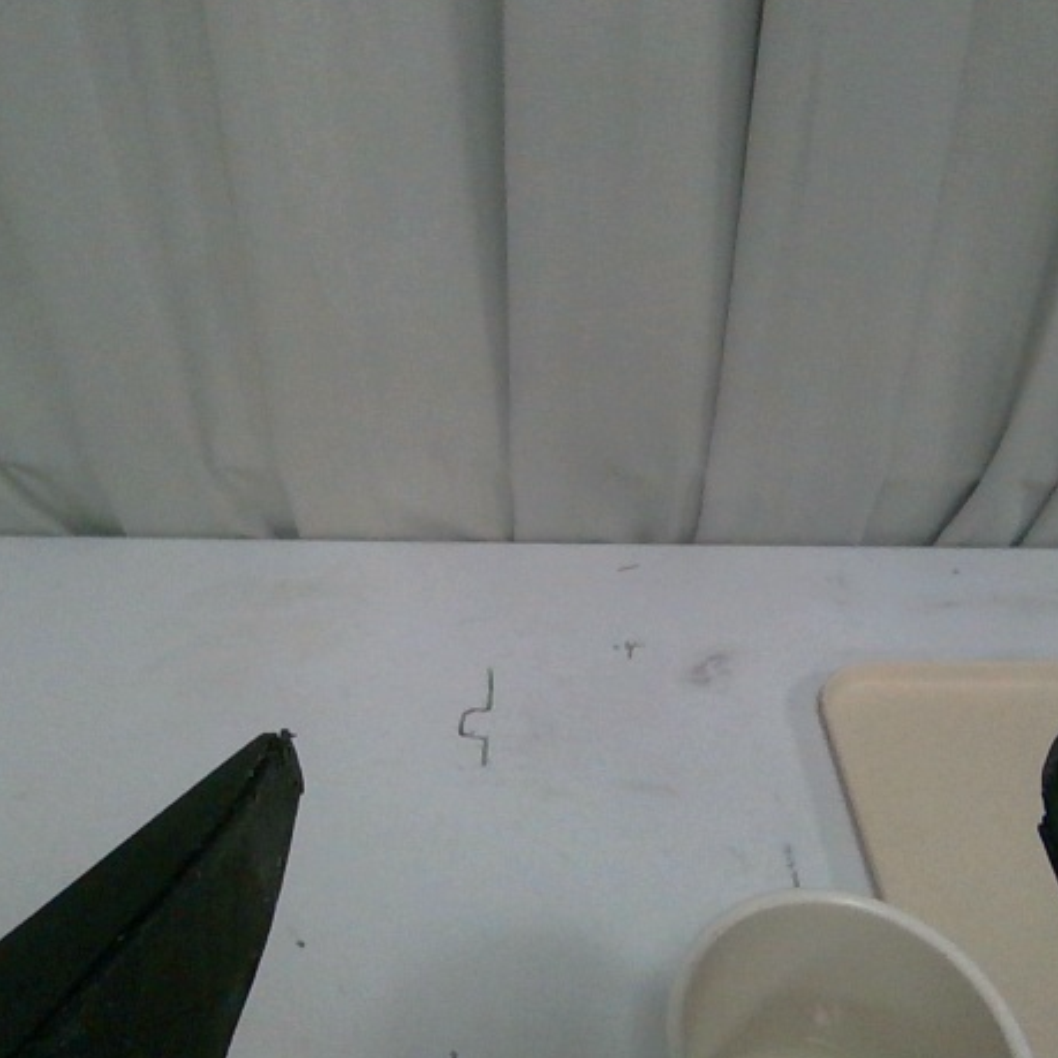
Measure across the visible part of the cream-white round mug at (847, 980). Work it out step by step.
True size ≈ 8.9 cm
Edges: (676, 980), (987, 980)
Size in pixels = 987 − 676 = 311 px
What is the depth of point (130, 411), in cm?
54.6
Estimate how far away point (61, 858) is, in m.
0.398
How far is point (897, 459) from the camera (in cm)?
57.5
